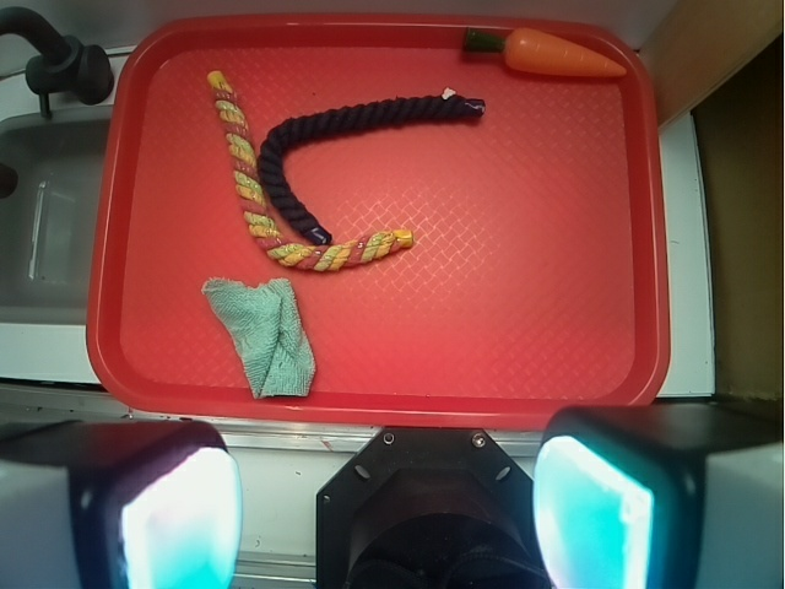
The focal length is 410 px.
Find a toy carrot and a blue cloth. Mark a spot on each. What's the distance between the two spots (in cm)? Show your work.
Toy carrot: at (558, 53), depth ~ 27.5 cm
Blue cloth: at (268, 334), depth ~ 25.9 cm
Difference across the image ~ 28.1 cm
Depth difference = 27.5 - 25.9 = 1.6 cm
Distance = sqrt(difference across the image**2 + depth difference**2) = sqrt(28.1**2 + 1.6**2) = 28.1 cm
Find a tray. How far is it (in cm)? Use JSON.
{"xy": [515, 246], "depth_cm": 27.7}
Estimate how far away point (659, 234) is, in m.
0.267
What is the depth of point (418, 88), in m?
0.287
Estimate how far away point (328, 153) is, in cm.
28.3
